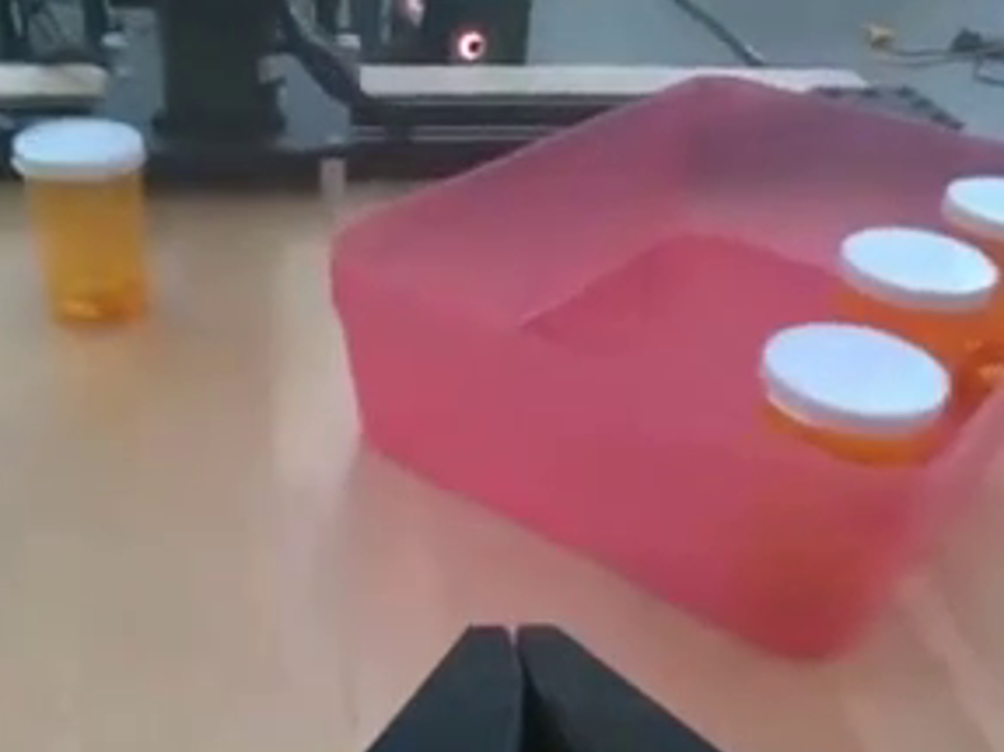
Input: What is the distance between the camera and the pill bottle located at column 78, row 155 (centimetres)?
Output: Around 40.8 cm.
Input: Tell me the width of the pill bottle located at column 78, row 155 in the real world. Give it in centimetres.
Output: The pill bottle located at column 78, row 155: about 4.1 cm.
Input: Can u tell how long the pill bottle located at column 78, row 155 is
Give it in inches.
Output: My estimate is 2.9 in.
